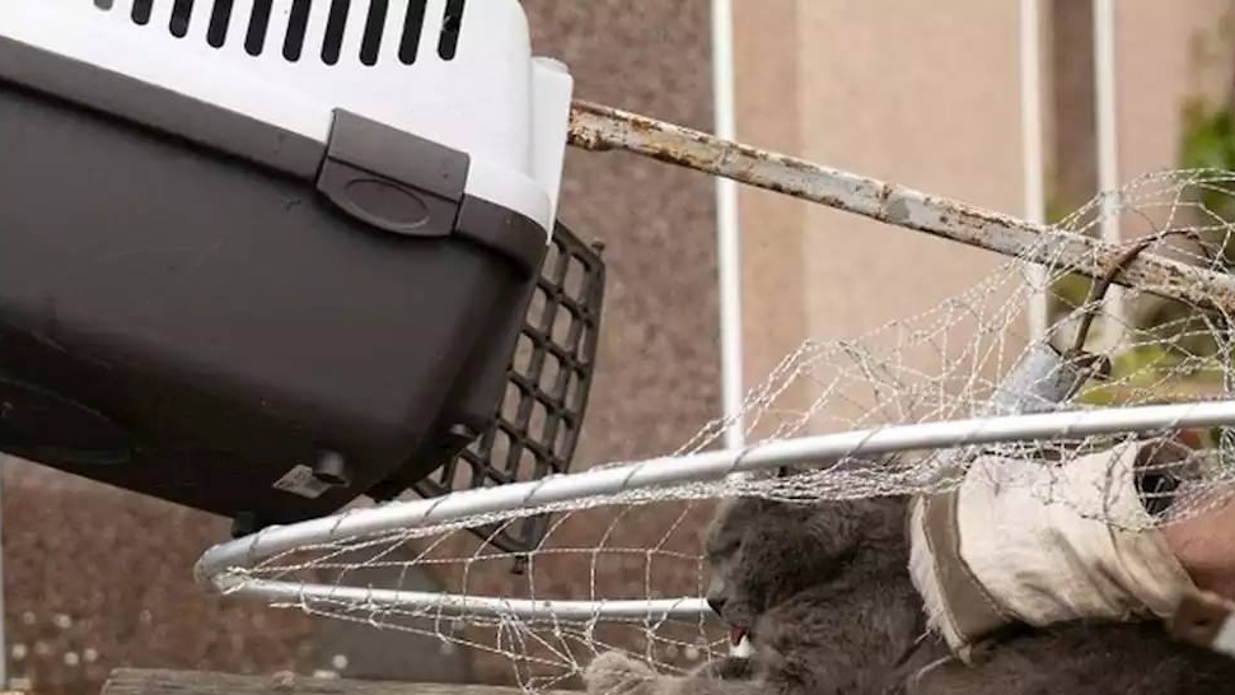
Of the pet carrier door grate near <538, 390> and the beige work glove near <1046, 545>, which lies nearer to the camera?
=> beige work glove
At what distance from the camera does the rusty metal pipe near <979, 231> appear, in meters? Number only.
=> 1.224
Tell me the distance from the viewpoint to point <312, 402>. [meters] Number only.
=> 0.982
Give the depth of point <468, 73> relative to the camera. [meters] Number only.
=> 1.018
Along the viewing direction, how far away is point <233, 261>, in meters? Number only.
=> 0.963
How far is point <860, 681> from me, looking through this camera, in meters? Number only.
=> 1.093
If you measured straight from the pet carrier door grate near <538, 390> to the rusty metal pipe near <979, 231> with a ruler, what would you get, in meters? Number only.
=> 0.281
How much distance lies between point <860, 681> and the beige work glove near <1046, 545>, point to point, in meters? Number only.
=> 0.130
